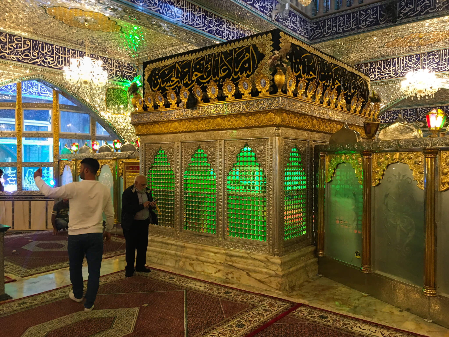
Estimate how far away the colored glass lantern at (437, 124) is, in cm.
306.8
